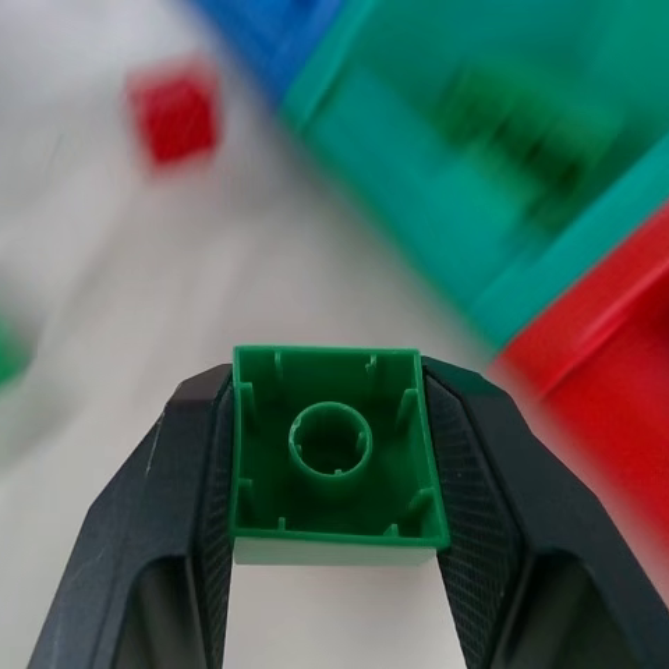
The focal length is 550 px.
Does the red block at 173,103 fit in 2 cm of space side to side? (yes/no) no
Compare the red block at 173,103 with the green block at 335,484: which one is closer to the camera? green block
